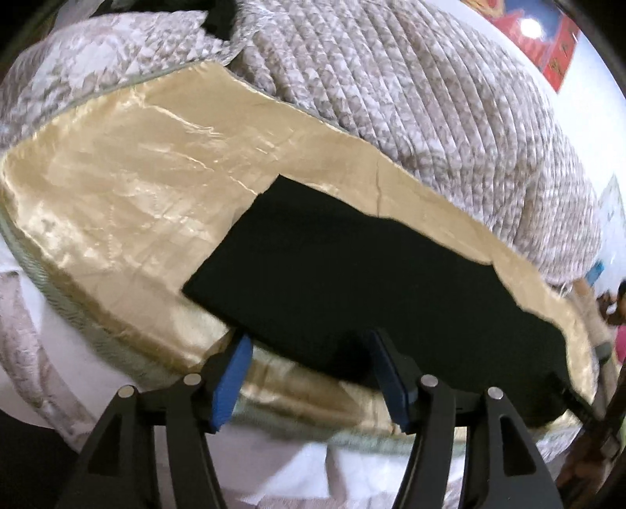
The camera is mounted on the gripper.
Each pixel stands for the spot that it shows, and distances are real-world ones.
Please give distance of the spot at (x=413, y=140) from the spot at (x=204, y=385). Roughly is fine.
Roughly 54 cm
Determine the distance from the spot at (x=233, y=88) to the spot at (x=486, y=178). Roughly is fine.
Roughly 59 cm
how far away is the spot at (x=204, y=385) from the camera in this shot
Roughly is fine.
Roughly 7 cm
